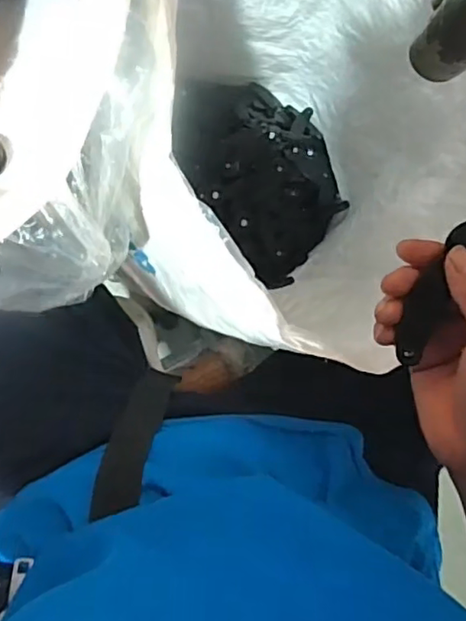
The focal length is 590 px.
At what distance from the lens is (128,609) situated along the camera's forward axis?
274mm

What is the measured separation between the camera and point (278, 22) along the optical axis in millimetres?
674

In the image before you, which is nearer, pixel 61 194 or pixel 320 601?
pixel 320 601

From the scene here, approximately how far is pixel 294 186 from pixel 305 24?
0.255m

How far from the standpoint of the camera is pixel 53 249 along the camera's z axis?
15.67 inches

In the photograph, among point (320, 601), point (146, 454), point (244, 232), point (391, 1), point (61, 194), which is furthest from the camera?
point (244, 232)

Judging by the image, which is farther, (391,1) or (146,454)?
(391,1)

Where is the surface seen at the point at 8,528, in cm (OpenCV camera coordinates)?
(-15.5, 14.4, 44.5)

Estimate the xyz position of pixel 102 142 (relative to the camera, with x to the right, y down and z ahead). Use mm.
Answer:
(-87, -113, 380)

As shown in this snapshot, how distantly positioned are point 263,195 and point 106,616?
0.665 metres

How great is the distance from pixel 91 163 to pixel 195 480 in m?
0.224

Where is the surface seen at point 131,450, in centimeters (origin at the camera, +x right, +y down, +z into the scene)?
(-7.3, 9.4, 45.2)

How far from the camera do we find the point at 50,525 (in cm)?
42.5

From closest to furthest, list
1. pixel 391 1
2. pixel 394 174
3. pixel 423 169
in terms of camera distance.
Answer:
pixel 391 1 → pixel 423 169 → pixel 394 174

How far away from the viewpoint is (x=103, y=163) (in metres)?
0.389

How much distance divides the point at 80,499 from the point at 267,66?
605 mm

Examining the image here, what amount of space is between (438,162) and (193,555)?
394mm

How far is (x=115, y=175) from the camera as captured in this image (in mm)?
400

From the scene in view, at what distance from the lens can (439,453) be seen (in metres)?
0.346

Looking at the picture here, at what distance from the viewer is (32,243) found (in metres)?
0.388

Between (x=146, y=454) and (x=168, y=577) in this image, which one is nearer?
(x=168, y=577)

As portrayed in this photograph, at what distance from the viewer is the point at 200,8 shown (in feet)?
2.072

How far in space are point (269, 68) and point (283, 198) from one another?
19.1cm
